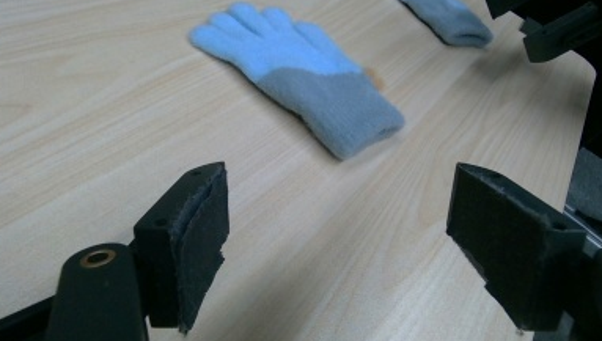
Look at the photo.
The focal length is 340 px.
Input: Need the farther of the point at (x=129, y=115) and the point at (x=459, y=236) from the camera.
Output: Of the point at (x=129, y=115) and the point at (x=459, y=236), the one with the larger depth is the point at (x=129, y=115).
Input: I'd like the distance from the camera to the point at (x=190, y=24). (Unit: inches) Roughly is fine.
Output: The distance between the lens and the point at (x=190, y=24) is 9 in.
Input: The point at (x=173, y=239) or the point at (x=530, y=57): which one is nearer the camera?
Output: Comparing the point at (x=173, y=239) with the point at (x=530, y=57), the nearer to the camera is the point at (x=173, y=239).
Input: Please tell me the depth of the point at (x=7, y=87) as seen from the camera. (Unit: inches) Roughly is fine.
Output: The depth of the point at (x=7, y=87) is 6 in.
Input: Distance of the point at (x=376, y=291) from the lens? (Unit: inches) Roughly is fine.
Output: The distance between the lens and the point at (x=376, y=291) is 6 in.
